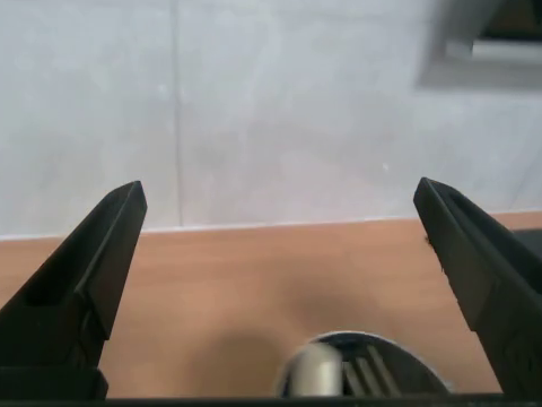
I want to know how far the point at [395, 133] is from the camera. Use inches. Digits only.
29.7

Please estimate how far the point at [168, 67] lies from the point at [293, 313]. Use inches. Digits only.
17.3

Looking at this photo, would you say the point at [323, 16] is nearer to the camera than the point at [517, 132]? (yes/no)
Yes.

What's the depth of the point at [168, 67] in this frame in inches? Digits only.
22.4

